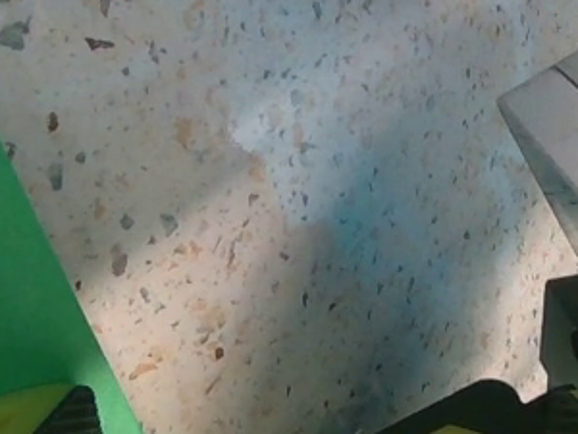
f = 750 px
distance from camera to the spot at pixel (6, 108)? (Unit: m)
0.090

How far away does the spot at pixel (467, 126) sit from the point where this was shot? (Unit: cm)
17.8

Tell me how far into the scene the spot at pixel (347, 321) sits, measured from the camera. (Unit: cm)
15.3

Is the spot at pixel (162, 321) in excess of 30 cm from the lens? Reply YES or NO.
NO

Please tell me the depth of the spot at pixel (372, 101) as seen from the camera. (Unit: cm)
14.7

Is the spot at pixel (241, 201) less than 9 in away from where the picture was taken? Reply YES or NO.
YES

